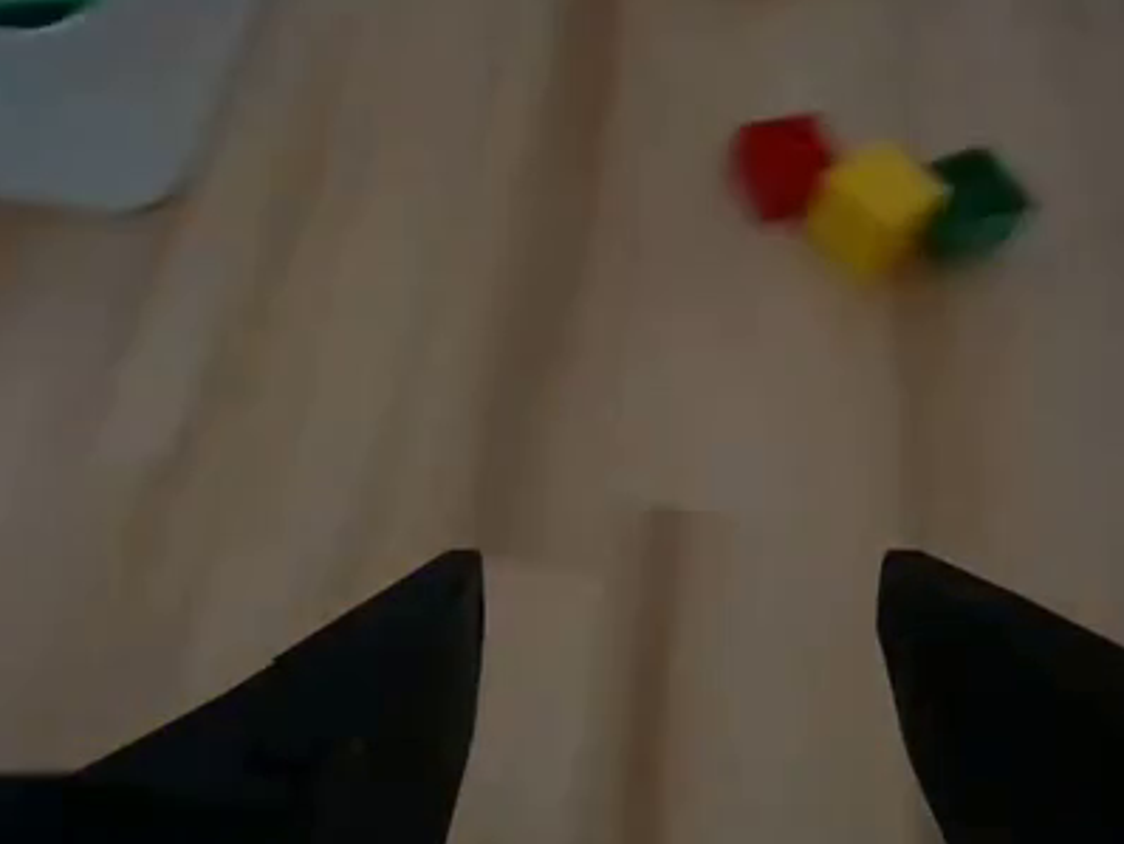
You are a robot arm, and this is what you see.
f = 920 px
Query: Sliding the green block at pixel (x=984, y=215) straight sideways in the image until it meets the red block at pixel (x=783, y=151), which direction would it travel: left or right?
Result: left
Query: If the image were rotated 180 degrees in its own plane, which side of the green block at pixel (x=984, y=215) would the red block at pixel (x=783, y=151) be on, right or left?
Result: right
